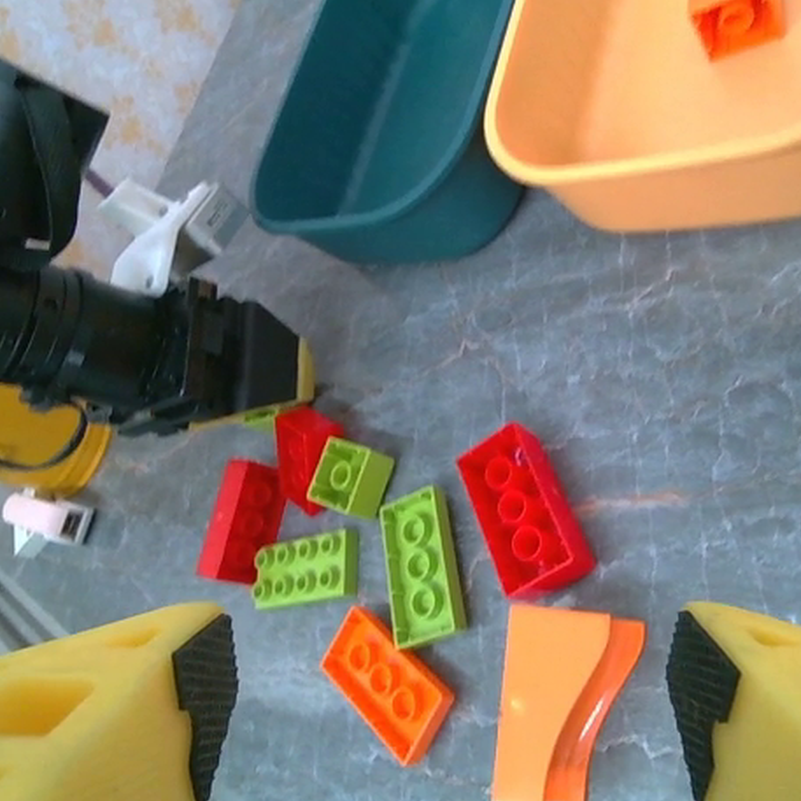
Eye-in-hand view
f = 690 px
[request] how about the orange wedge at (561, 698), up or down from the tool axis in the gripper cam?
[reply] The gripper, to aim squarely at the orange wedge at (561, 698), must move in the image down.
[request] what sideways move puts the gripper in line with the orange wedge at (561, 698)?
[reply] In the left-right direction, the orange wedge at (561, 698) is displaced from the claw by 3.6 cm to the right.
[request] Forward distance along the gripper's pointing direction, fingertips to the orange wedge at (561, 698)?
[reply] Ignoring sideways offset, the orange wedge at (561, 698) is ahead of the fingertips along the gripper's axis by 8.4 cm.
